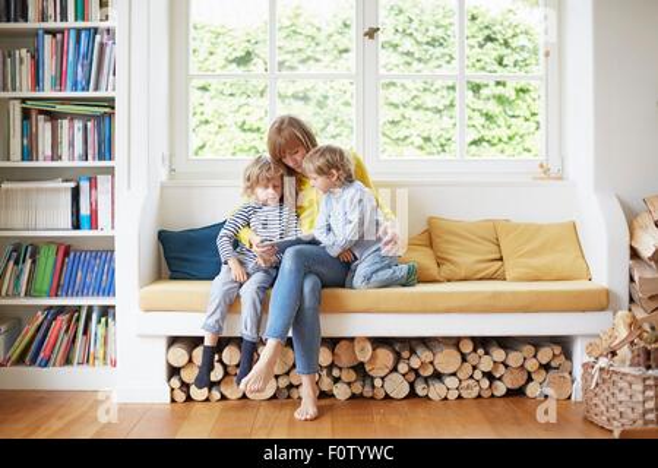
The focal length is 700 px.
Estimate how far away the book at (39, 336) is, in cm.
324.2
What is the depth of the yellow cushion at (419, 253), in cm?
321.1
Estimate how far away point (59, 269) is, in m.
3.270
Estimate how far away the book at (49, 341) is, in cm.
323.2
